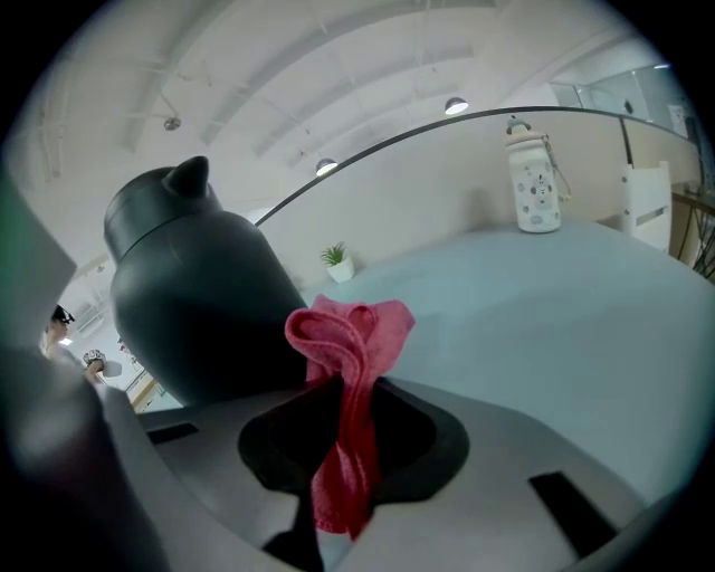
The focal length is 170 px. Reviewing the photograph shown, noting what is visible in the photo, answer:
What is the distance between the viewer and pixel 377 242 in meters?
0.391

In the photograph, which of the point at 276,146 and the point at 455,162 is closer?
the point at 455,162

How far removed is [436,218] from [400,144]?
176mm

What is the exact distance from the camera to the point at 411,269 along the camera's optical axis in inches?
11.51

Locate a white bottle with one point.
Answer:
(533, 178)

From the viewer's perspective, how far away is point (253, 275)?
88mm

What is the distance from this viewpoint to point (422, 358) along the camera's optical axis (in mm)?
137

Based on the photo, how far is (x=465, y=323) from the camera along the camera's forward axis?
14.4 centimetres

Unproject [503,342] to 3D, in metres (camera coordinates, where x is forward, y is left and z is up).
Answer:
(0.108, -0.119, -0.040)

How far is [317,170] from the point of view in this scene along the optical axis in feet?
10.104

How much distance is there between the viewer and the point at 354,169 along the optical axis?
318mm

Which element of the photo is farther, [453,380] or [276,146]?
[276,146]

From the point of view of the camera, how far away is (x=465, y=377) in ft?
0.341

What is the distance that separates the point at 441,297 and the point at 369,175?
0.299 m

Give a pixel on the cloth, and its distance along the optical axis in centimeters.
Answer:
[349,361], 9.4 centimeters

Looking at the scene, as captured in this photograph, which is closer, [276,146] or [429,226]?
[429,226]

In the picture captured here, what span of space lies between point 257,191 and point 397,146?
437.6cm

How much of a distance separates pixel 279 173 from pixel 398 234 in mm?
5181

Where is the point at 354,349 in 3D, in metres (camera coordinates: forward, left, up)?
(0.097, 0.001, -0.033)
